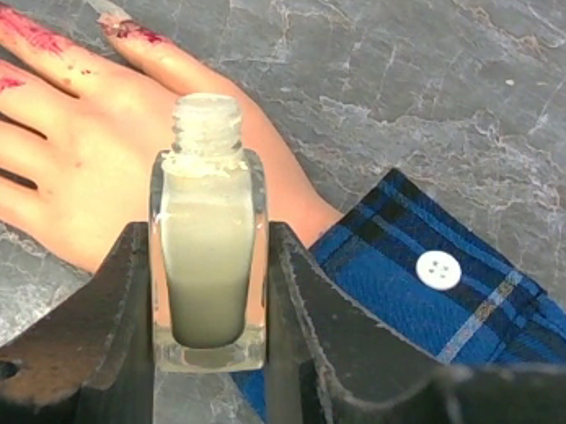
The real width of the bottle at pixel (x=207, y=207) is roughly 21 millimeters.
The estimated depth of the blue plaid sleeve at pixel (x=491, y=322) from the camera is 191 millimeters.
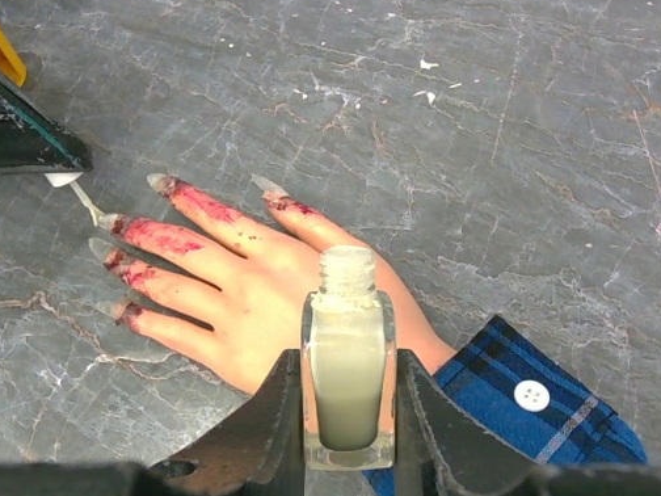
The estimated depth of the bottle at pixel (x=348, y=340) from the camera is 129 millimeters.
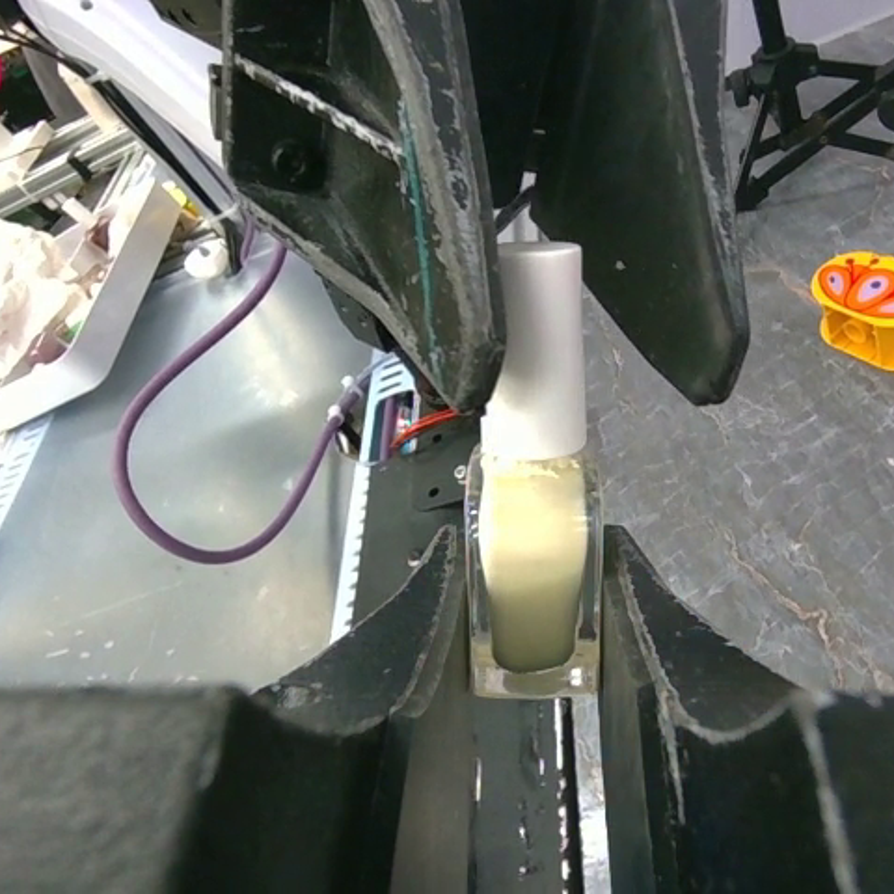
The estimated depth of the white cap at pixel (x=533, y=419) from the camera is 117 millimeters.
